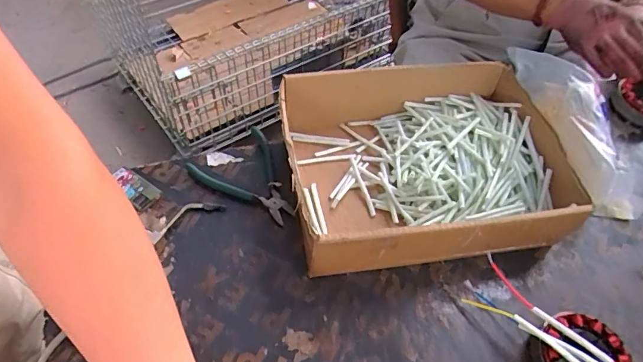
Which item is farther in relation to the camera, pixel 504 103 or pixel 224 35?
pixel 224 35

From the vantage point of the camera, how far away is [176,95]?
100.1cm

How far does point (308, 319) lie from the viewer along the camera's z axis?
0.449 m

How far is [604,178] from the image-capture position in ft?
1.614

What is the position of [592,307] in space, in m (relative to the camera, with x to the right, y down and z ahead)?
(0.308, 0.144, 0.480)

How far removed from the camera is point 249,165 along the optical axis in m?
0.565

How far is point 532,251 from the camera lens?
519mm

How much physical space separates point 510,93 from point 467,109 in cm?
6.0

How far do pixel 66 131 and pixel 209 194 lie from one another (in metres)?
0.299

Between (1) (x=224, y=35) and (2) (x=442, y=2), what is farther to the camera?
(1) (x=224, y=35)

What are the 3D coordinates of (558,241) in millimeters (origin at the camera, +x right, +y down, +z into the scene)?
(287, 74, 513)

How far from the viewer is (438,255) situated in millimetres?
473

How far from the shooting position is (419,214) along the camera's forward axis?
1.695 ft

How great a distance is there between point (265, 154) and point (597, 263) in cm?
43.5

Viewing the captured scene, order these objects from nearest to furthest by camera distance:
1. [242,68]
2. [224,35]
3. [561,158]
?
[561,158], [242,68], [224,35]

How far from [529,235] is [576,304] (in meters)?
0.106

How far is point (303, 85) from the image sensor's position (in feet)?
1.867

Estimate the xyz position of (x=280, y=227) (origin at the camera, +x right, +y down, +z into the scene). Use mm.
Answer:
(-49, 56, 514)

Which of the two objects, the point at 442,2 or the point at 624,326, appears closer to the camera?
the point at 624,326

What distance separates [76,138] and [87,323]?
11.3cm

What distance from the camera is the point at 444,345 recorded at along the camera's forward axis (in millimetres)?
447

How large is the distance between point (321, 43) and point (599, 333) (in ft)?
3.400

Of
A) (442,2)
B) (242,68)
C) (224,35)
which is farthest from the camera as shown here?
(224,35)
